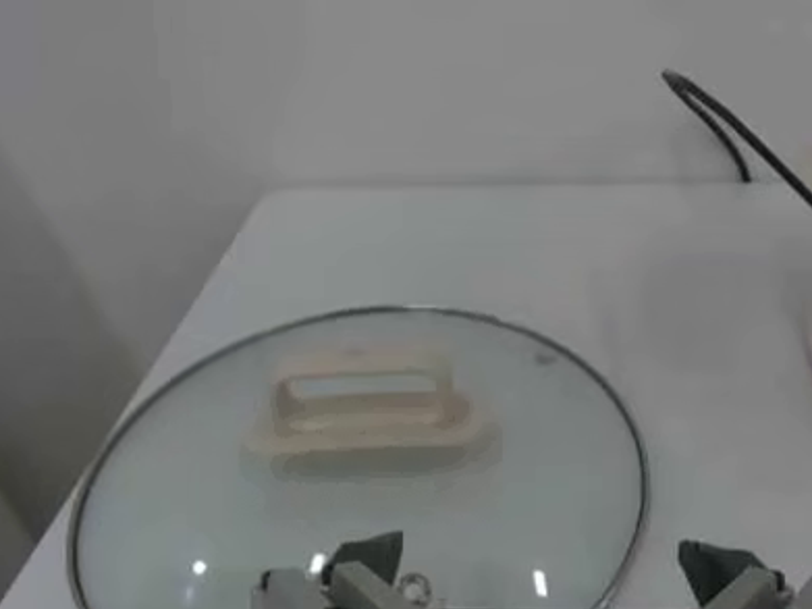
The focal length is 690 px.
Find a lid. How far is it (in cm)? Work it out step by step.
Pixel: (374, 420)
Opposite edges: (78, 598), (618, 401)
Size in pixels = √((618 − 78)² + (598 − 401)²) = 575 px
Physical size ≈ 27.9 cm
Distance from the camera = focal length × physical size / size in pixels = 690 × 27.9 / 575 = 33.5 cm
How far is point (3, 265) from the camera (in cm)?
67.2
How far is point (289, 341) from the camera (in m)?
0.434
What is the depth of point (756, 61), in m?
0.585
